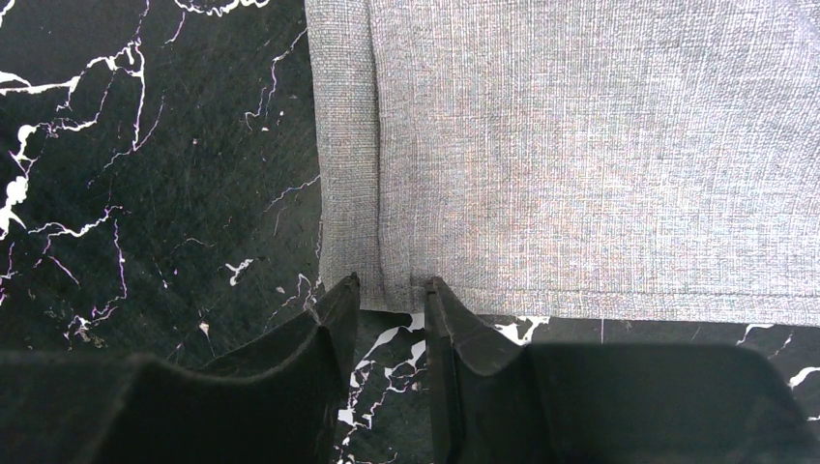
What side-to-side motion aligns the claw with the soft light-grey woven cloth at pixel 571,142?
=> 63 millimetres to the right to line up with the soft light-grey woven cloth at pixel 571,142.
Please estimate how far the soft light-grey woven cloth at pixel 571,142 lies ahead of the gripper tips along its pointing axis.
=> About 33 millimetres.
